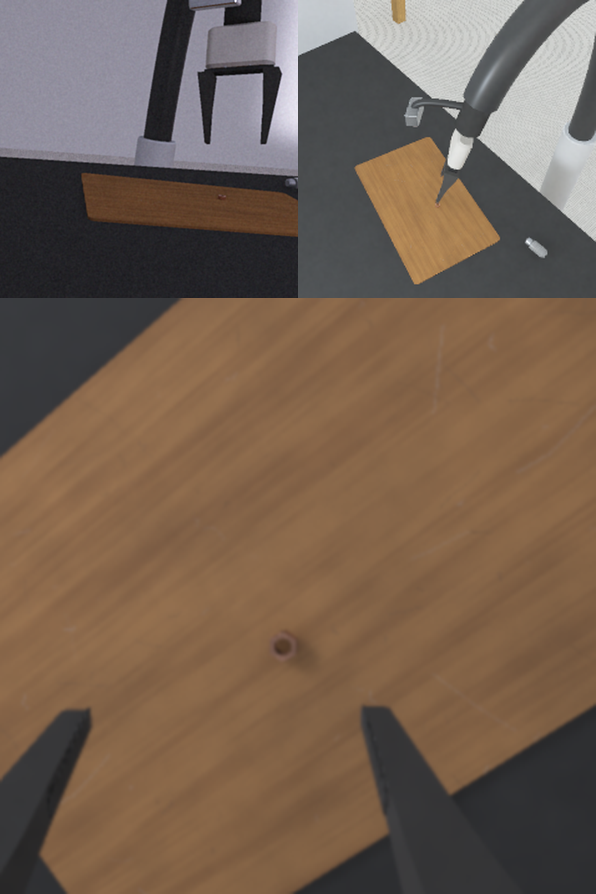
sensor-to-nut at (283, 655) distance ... 24.5 cm
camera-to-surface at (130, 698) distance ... 26.0 cm
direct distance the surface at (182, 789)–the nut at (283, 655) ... 7.0 cm
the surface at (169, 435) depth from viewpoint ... 24.5 cm
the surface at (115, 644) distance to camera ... 25.8 cm
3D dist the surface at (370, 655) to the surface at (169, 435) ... 11.1 cm
